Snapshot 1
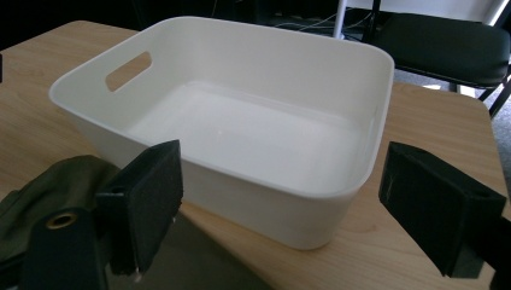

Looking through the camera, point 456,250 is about 6.6 cm away.
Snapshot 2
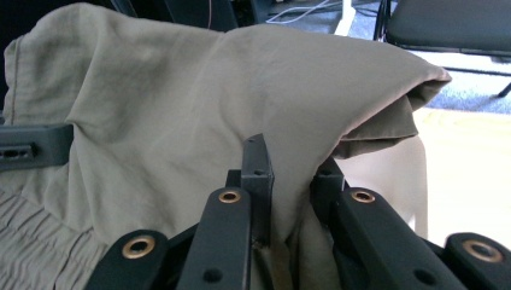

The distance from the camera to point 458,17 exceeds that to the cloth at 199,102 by 51.3 cm.
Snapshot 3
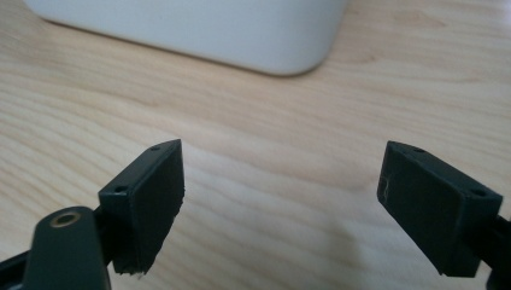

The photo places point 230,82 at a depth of 17.3 cm.
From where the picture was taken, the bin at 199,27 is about 16.0 cm away.
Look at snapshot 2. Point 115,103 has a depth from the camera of 15.9 cm.
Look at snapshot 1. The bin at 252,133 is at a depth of 31.4 cm.
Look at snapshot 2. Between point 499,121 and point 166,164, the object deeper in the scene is point 499,121.
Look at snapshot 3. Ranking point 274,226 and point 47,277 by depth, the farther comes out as point 274,226.
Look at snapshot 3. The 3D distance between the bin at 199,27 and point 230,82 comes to 3.8 cm.
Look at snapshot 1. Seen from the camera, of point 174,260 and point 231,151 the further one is point 231,151.
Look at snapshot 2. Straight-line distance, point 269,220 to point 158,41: 13.6 cm.
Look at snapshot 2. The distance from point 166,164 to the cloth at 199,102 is 4.1 cm.
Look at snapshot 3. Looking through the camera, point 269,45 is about 15.3 cm away.
